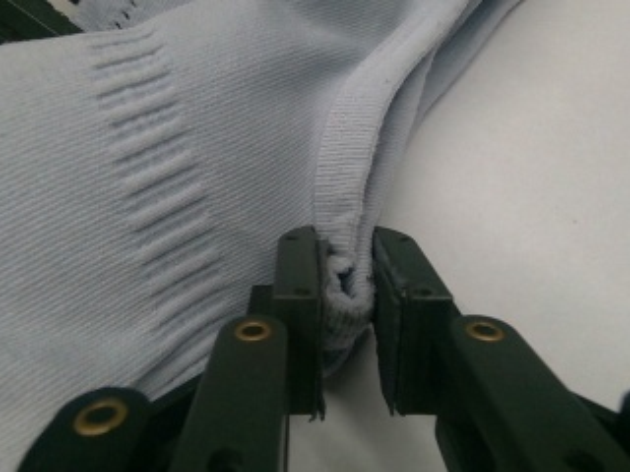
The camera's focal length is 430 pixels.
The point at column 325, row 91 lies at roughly 0.12 m from the camera.
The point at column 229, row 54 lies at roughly 0.10 m from the camera.
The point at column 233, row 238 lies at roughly 0.10 m from the camera.
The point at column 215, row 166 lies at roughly 0.09 m from the camera.
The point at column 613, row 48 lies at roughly 0.18 m from the camera.
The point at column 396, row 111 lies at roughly 0.13 m from the camera.
